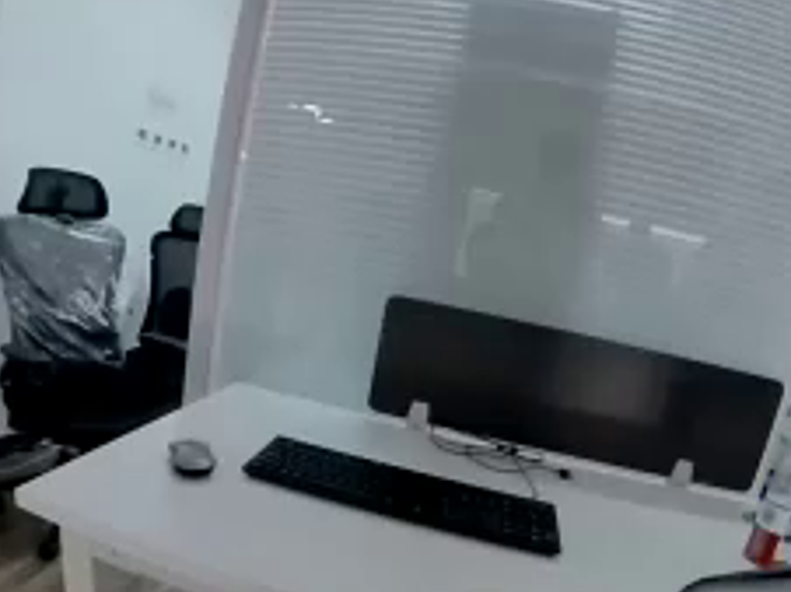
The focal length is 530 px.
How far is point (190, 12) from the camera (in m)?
2.387
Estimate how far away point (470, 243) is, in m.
1.008
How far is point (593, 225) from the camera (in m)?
0.959
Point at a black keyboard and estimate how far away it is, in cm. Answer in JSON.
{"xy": [334, 474], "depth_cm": 73.8}
